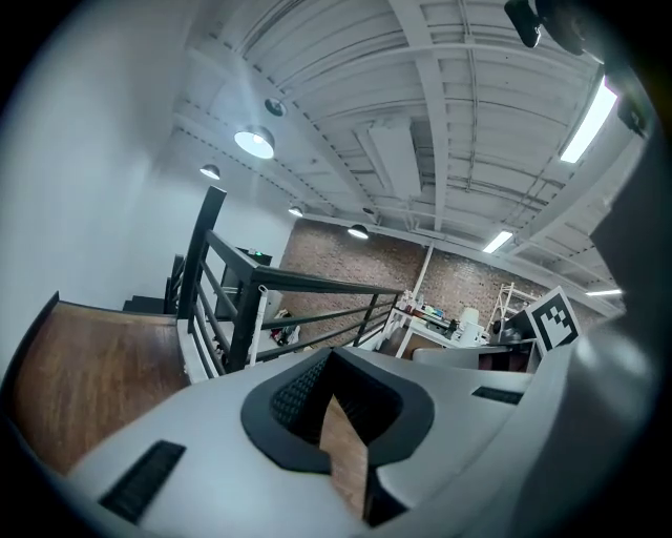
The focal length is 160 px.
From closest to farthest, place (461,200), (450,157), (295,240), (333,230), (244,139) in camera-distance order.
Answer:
1. (244,139)
2. (450,157)
3. (461,200)
4. (333,230)
5. (295,240)

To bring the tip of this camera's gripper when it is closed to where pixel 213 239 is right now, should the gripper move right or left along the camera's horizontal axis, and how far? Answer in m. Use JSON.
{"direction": "left", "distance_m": 0.764}

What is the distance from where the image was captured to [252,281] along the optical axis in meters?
0.492

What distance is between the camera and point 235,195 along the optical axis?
4.762 m

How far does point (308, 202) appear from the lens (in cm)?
648.3

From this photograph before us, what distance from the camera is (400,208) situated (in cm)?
385.9

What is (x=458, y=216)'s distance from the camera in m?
3.127

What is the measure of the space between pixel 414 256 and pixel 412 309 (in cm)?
263.8

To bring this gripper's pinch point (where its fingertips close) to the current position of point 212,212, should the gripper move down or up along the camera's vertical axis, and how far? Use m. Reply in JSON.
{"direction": "up", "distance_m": 0.507}

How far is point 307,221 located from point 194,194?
4531 mm

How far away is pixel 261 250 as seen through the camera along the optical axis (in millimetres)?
6488

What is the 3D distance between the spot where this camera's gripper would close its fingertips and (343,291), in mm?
940

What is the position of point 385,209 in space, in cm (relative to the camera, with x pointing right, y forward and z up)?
(155.9, 451.1, 172.3)

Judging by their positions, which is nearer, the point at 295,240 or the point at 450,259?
the point at 450,259

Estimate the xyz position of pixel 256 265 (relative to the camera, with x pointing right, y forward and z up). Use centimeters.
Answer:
(-26.6, 51.4, 0.4)

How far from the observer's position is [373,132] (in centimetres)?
158.4

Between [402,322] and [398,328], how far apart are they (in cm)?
20.6

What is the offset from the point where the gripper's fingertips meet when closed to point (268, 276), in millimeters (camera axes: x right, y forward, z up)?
(-238, 420, 17)

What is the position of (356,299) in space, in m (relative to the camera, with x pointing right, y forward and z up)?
(0.747, 5.215, -1.120)

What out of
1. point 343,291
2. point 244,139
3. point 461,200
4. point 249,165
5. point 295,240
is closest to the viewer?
point 343,291

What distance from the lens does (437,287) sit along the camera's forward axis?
3.934m

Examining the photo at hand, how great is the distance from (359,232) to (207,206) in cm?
328.8

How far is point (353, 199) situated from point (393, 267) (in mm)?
2477

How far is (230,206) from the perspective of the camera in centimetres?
476.2

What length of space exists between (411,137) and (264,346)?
7320 mm

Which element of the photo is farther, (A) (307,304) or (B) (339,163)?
(A) (307,304)
